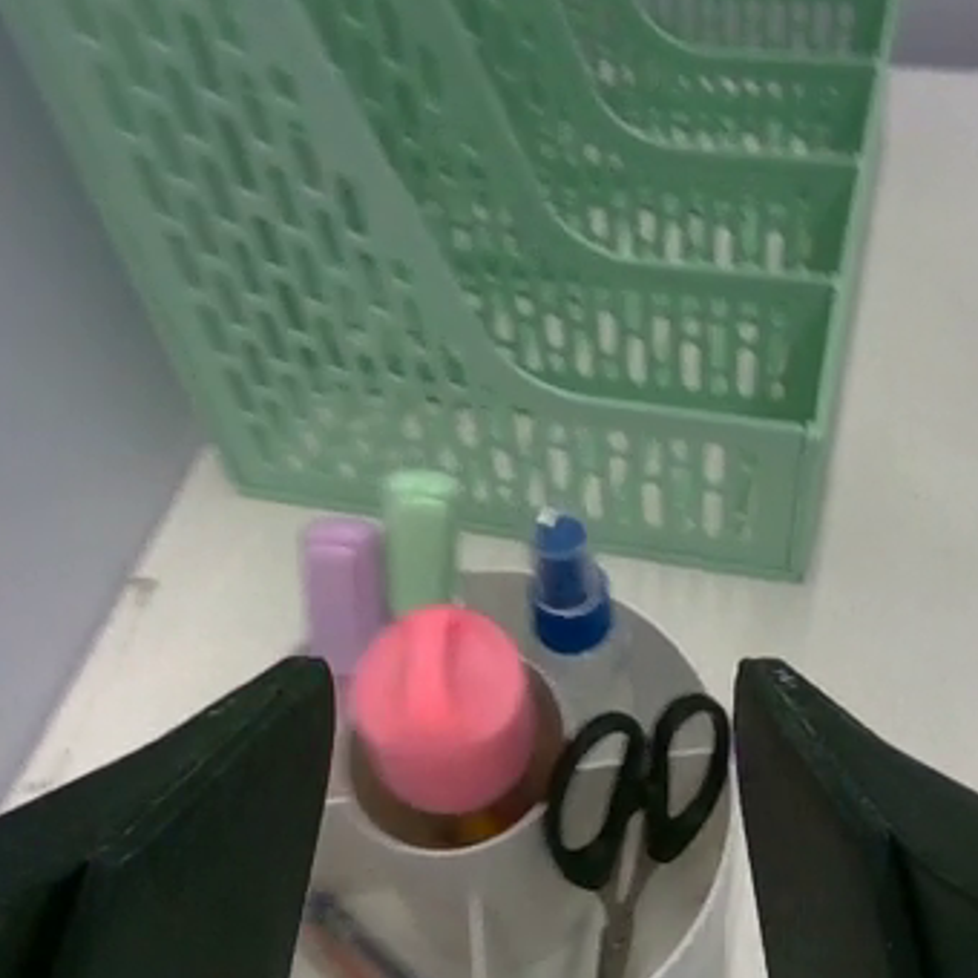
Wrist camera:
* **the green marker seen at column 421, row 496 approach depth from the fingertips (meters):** 0.139
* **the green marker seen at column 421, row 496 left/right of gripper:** left
